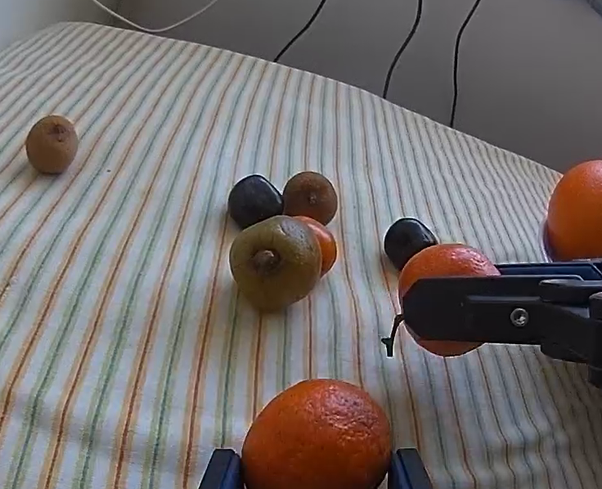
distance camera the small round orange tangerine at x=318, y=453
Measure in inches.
About 4.0 inches.

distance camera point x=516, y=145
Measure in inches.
About 22.4 inches.

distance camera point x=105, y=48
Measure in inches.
About 12.9 inches.

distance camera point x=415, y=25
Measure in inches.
About 19.0 inches.

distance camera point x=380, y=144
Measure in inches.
About 12.6 inches.

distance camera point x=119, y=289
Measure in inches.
About 6.6 inches.

